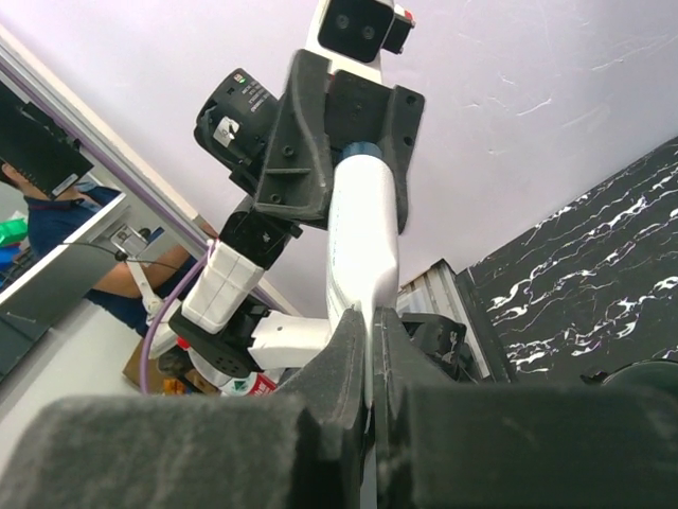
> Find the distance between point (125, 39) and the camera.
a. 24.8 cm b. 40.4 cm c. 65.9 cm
c
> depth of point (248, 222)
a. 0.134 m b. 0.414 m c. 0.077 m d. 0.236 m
b
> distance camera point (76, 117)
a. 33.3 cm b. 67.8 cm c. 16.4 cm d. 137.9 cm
b
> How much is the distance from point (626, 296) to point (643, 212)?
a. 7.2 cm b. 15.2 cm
b
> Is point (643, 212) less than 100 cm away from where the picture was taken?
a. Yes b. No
a
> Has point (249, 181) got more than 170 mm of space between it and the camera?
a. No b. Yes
b
